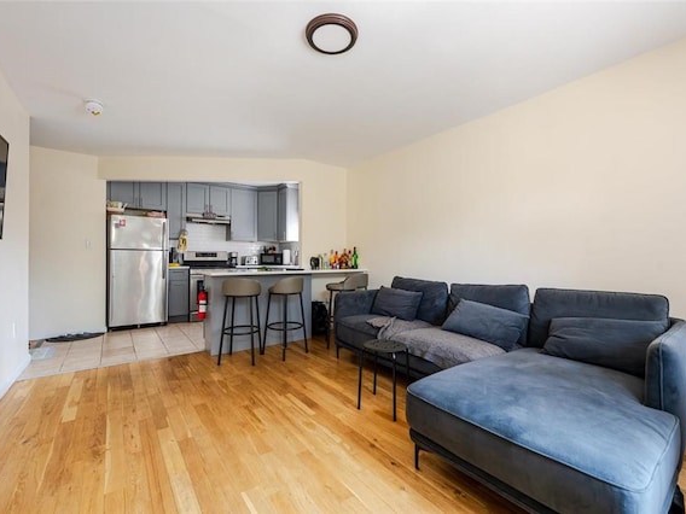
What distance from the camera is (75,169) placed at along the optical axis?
13.3 ft

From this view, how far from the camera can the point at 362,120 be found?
3.21 metres

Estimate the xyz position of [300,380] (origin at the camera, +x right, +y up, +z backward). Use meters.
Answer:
(-0.37, -1.07, -2.82)

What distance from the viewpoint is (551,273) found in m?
2.70

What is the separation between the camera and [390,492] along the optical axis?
152 centimetres

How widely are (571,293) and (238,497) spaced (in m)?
2.39

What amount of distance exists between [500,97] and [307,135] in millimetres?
1893

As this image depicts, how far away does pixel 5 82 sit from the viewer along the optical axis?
7.75 ft

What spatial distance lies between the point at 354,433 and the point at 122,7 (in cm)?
271

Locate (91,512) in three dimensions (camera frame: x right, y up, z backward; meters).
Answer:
(-1.07, -1.08, -1.36)

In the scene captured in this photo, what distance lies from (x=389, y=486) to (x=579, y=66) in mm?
2935

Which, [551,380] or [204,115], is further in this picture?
[204,115]

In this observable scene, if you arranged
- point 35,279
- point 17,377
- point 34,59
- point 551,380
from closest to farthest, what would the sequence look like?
point 551,380
point 34,59
point 17,377
point 35,279

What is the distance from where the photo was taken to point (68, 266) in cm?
405

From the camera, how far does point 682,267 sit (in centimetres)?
211

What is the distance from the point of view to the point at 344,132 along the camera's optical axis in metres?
3.52

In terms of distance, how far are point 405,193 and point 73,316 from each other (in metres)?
4.48

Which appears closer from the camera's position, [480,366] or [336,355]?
[480,366]

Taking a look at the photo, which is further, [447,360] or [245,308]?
[245,308]

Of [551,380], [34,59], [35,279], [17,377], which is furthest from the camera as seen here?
[35,279]

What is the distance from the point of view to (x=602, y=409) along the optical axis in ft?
4.58

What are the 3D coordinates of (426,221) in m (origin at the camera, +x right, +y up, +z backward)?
(0.94, 0.40, -3.73)

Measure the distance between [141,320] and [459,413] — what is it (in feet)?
15.1
